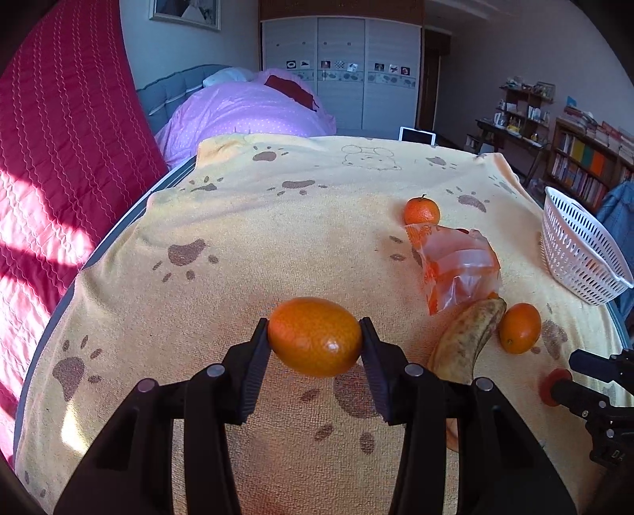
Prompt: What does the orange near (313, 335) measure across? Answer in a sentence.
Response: I'd say 4.3 cm.

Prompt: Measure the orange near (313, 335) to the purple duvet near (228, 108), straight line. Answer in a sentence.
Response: It comes to 123.4 cm.

